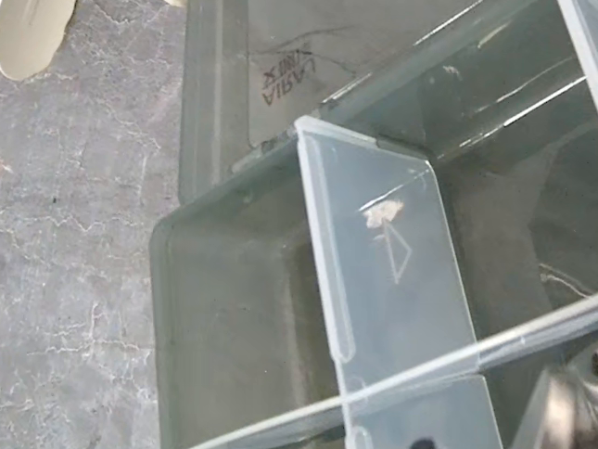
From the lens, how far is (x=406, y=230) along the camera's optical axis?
0.568 feet

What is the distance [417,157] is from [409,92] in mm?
32

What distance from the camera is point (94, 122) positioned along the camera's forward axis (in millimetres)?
368

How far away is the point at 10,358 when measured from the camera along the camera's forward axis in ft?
1.282

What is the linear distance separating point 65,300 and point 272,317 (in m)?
0.163

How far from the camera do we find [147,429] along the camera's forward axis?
0.975ft

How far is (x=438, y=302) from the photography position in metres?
0.172

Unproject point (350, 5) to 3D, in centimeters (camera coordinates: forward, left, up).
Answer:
(22.5, -1.8, 7.4)

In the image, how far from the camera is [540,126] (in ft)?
0.544

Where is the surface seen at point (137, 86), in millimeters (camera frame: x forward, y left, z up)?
(343, 74, 66)

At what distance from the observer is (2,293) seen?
0.410 metres

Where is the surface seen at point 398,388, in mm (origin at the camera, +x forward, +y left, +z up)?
(134, -21, -31)

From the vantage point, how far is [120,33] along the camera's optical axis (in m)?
0.364

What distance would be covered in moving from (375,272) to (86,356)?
0.213 meters

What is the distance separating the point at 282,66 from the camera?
235mm

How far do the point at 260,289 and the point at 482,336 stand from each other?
8.2 centimetres
